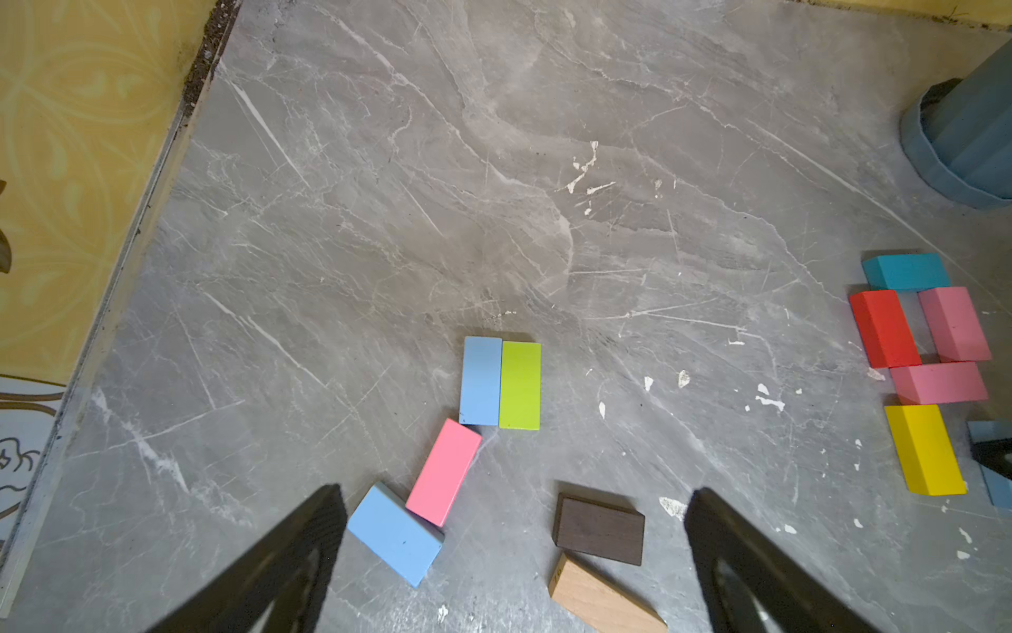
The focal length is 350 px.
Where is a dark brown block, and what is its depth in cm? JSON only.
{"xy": [599, 530], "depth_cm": 24.2}
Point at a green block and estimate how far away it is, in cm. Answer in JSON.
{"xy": [519, 384], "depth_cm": 26.4}
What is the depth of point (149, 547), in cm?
23.7
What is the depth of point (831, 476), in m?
0.275
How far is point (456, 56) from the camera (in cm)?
36.1
